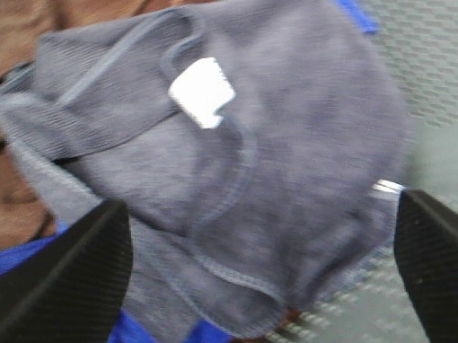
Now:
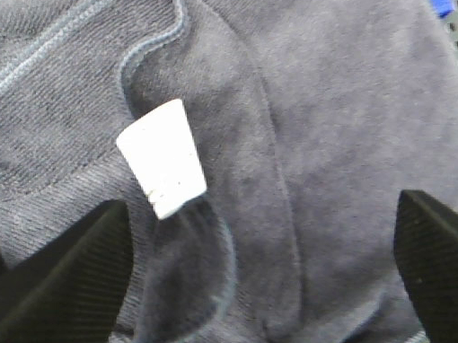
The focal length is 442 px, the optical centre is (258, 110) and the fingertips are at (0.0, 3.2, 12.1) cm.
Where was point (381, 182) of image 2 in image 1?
[340, 139]
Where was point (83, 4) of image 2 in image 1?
[138, 26]
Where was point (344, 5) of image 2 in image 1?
[297, 23]
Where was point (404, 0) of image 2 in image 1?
[336, 17]
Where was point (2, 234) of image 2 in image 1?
[96, 172]
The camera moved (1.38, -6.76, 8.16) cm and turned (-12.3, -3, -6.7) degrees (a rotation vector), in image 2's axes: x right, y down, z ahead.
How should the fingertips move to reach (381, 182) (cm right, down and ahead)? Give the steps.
Match in image 1: (340, 139)
Lens distortion: small
Without the rotation = (340, 139) rotated by (12.3, 3, 6.7) degrees = (366, 55)
Parallax in y = 55 − 182 = -127 px
Pixels from centre = 55 − 110 = -55 px
Depth = (focal length × move down − pixels from centre × move ahead) / parallax = (442 × (-6.76) − (-55) × 8.16) / (-127) = (-2987.92 − (-448.8)) / (-127) = -2539.12 / (-127) = 20.0 cm
Right of the camera = (x − centre x) × depth / focal length = (381 − 258) × 20.0 / 442 = 5.6 cm
Down from the camera = (y − centre y) × depth / focal length = (182 − 110) × 20.0 / 442 = 3.3 cm
Offset = (right, down, depth) − fingertips = (5.6, 3.3, 20.0) − (0.0, 3.2, 12.1) = (5.6, 0.1, 7.9) cm
If I closed now, would that point be between the fingertips? no
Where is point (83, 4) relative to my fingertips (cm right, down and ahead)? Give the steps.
Match in image 1: (138, 26)
Lens distortion: small
Without the rotation = (138, 26) rotated by (12.3, 3, 6.7) degrees = (172, -90)
Parallax in y = -90 − 4 = -94 px
Pixels from centre = -90 − 110 = -200 px
Depth = (focal length × move down − pixels from centre × move ahead) / parallax = (442 × (-6.76) − (-200) × 8.16) / (-94) = (-2987.92 − (-1632)) / (-94) = -1355.92 / (-94) = 14.4 cm
Right of the camera = (x − centre x) × depth / focal length = (83 − 258) × 14.4 / 442 = -5.7 cm
Down from the camera = (y − centre y) × depth / focal length = (4 − 110) × 14.4 / 442 = -3.5 cm
Offset = (right, down, depth) − fingertips = (-5.7, -3.5, 14.4) − (0.0, 3.2, 12.1) = (-5.7, -6.7, 2.3) cm
If I closed now, would that point be between the fingertips? no
